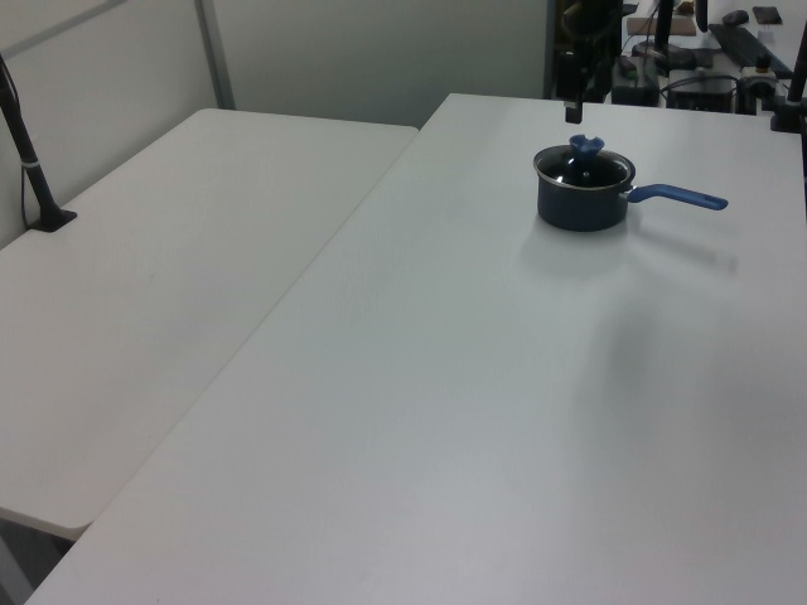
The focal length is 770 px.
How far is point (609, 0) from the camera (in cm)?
93.4
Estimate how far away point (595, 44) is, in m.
0.991
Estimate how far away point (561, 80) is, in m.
0.979
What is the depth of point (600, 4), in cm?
93.5
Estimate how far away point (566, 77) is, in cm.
97.3
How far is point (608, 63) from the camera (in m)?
1.048
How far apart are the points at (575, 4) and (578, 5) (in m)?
0.004
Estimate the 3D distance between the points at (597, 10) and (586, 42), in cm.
4.2
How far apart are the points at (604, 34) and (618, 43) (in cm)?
10.4
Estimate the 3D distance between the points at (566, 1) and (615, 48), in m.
0.135
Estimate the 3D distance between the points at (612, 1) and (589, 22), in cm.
3.4
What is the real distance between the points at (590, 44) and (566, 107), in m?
0.083
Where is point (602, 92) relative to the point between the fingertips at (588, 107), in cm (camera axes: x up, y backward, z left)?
2.7, -2.3, -2.5
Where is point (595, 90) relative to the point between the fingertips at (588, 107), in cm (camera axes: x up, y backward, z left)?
3.2, -2.6, -1.7
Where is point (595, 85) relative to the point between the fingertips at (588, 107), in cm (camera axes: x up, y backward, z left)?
3.8, -2.2, -1.6
